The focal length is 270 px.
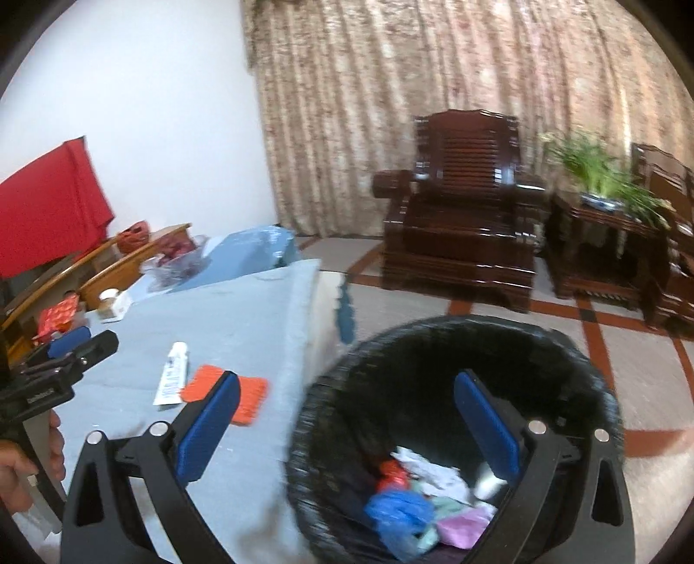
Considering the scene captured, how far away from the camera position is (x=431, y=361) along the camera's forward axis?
1.090ft

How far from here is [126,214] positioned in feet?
4.221

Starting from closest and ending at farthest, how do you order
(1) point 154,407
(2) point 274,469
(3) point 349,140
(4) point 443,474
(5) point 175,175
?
(2) point 274,469
(1) point 154,407
(4) point 443,474
(5) point 175,175
(3) point 349,140

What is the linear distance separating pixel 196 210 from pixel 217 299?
1.733 meters

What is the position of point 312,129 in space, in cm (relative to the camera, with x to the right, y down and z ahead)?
(-30.1, -146.4, 200.8)

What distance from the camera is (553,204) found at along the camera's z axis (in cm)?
126.3

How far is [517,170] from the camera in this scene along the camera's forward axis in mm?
1238

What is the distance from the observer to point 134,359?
0.402m

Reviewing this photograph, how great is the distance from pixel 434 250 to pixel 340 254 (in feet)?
3.124

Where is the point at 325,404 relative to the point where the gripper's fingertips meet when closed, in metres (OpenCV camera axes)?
(-0.023, 0.074, 0.125)

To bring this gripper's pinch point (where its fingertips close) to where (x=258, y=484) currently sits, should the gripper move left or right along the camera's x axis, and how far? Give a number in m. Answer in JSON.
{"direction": "left", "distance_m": 0.084}

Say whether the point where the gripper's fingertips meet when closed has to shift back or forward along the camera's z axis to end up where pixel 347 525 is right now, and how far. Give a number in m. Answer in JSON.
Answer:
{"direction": "forward", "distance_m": 0.040}

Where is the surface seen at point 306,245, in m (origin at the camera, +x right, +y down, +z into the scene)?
(-0.371, -0.461, 2.391)

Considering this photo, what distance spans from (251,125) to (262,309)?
2.468 meters

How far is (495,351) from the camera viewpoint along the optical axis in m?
0.302

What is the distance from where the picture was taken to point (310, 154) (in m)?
2.145

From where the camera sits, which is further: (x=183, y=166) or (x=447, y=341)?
(x=183, y=166)

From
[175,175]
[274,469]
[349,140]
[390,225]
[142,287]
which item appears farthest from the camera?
[349,140]

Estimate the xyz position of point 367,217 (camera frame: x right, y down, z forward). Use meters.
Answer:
(0.177, -0.678, 2.242)

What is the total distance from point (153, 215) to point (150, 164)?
0.389m

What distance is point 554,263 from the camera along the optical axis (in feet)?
3.901

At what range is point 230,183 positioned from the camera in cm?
206.8

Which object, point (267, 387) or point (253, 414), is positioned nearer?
point (253, 414)

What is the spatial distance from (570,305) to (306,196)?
2301 mm

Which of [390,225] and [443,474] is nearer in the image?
[443,474]

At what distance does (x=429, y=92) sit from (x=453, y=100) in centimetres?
17.9

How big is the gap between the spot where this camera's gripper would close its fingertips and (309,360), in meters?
0.223
